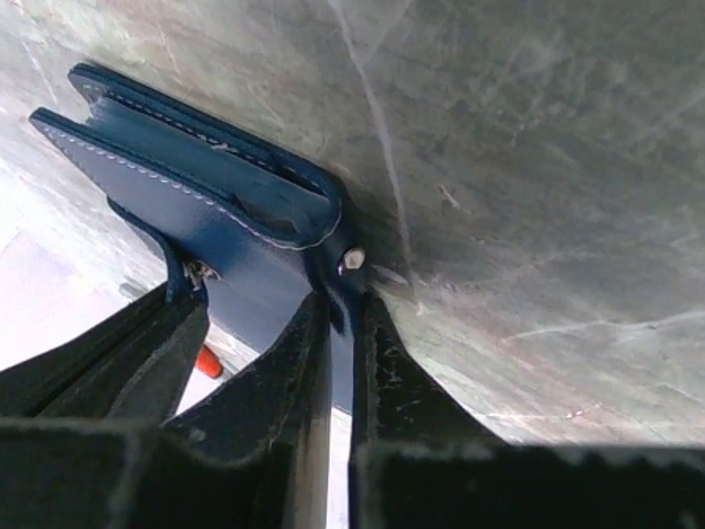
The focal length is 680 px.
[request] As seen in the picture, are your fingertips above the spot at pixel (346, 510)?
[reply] yes
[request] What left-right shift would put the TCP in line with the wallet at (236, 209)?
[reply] left by 0.9 in
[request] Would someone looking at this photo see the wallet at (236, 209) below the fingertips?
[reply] no
